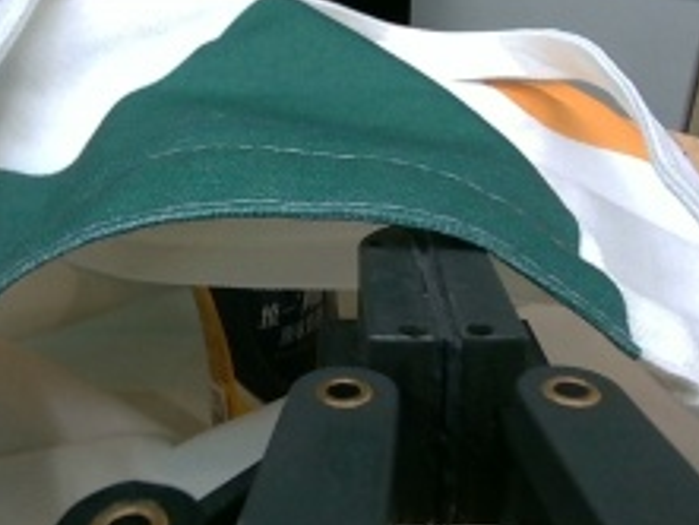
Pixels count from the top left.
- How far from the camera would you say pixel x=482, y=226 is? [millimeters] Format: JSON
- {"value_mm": 113}
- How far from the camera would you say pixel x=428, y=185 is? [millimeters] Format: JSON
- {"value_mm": 122}
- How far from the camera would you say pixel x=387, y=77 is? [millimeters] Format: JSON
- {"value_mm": 172}
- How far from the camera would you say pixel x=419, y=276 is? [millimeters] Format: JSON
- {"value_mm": 98}
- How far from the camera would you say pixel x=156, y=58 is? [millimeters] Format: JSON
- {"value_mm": 177}
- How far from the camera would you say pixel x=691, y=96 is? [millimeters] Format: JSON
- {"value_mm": 1380}
